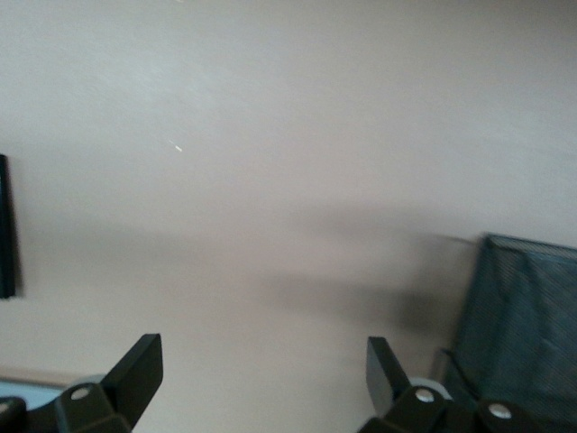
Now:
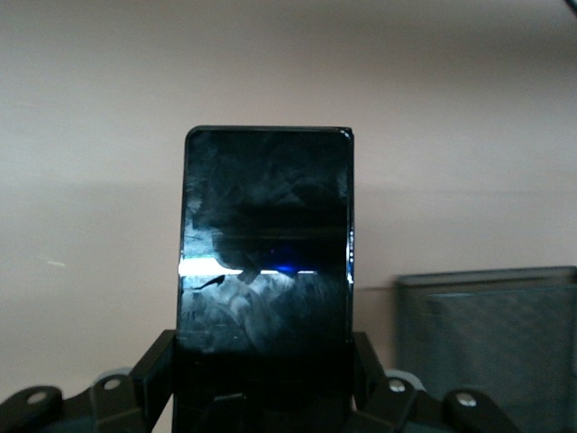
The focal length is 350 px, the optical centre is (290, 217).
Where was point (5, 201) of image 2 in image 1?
[145, 83]
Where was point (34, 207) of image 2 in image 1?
[166, 92]
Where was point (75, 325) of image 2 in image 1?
[180, 204]
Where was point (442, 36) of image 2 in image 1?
out of view
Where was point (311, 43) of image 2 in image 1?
out of view
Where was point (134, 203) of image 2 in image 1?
[248, 105]
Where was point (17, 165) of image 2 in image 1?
[159, 52]
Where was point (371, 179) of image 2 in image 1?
[487, 124]
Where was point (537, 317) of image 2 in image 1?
out of view
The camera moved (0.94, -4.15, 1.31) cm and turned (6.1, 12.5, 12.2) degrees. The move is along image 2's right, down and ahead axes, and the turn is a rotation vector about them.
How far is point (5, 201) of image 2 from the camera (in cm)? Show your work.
In image 1: (145, 83)
Lens distortion: small
Corrected for the turn = (145, 83) rotated by (-6.1, -12.5, -12.2) degrees = (27, 154)
Parallax in y = 154 - 201 = -47 px
Pixels from centre = 154 - 217 = -63 px
Depth = (focal length · move down - pixels from centre · move ahead) / parallax = (350 · (-4.15) - (-63) · 1.31) / (-47) = (-1452.5 - (-82.53)) / (-47) = -1369.97 / (-47) = 29.1 cm
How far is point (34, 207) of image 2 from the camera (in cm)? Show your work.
In image 1: (166, 92)
Lens distortion: small
Corrected for the turn = (166, 92) rotated by (-6.1, -12.5, -12.2) degrees = (54, 160)
Parallax in y = 160 - 207 = -47 px
Pixels from centre = 160 - 217 = -57 px
Depth = (focal length · move down - pixels from centre · move ahead) / parallax = (350 · (-4.15) - (-57) · 1.31) / (-47) = (-1452.5 - (-74.67)) / (-47) = -1377.83 / (-47) = 29.3 cm
